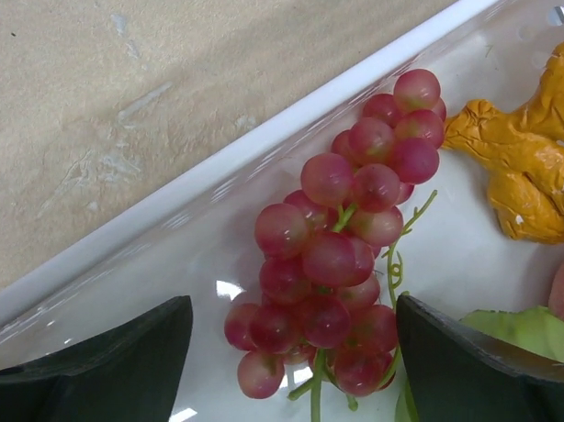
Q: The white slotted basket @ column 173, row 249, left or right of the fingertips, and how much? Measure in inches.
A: left: 2
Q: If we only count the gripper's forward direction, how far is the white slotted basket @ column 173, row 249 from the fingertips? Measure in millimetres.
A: 23
